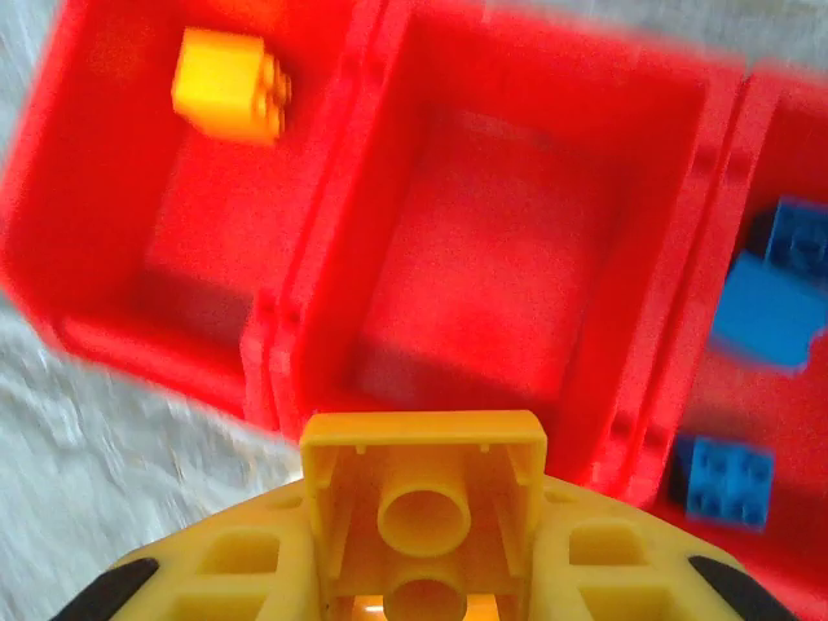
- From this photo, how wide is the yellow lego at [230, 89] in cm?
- about 5.1cm
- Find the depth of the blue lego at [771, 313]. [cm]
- about 19.5cm
